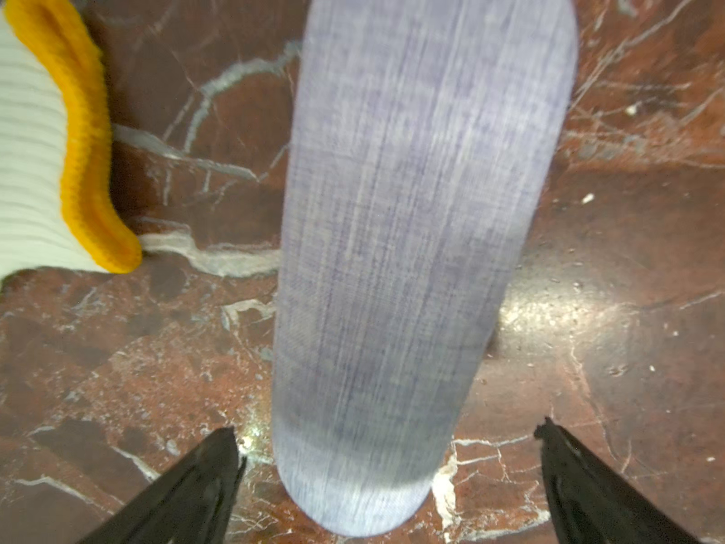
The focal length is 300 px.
the spot at x=394, y=445 z distance from camera = 9cm
the spot at x=642, y=351 z distance from camera = 11cm
the spot at x=374, y=164 z distance from camera = 6cm
the spot at x=517, y=369 z distance from camera = 12cm
the spot at x=476, y=96 z distance from camera = 6cm
the spot at x=624, y=342 z distance from camera = 11cm
